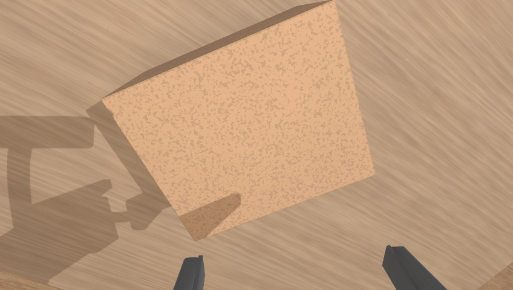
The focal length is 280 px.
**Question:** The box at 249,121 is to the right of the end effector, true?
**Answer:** Nope

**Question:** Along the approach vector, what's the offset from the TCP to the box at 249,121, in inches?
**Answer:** It's 3 in.

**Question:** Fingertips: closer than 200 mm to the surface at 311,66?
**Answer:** Yep

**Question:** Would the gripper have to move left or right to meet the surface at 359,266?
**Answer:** Right!

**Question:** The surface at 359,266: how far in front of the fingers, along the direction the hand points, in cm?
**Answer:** Looks like 19 cm.

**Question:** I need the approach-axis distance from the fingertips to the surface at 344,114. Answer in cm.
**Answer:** 9 cm.

